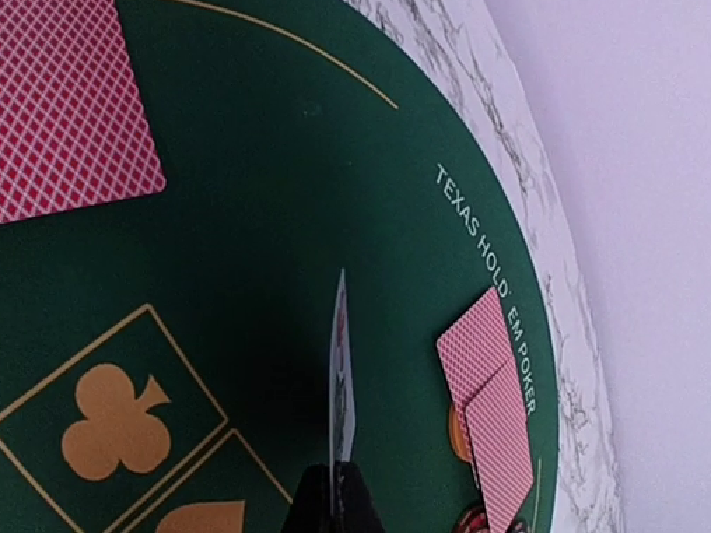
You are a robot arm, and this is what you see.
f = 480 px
distance from camera to the surface at (73, 283) - 107 millimetres
depth reading for the mat located at (402, 315) - 197 millimetres
the surface at (491, 357) → the mat located at (402, 315) length - 72 millimetres
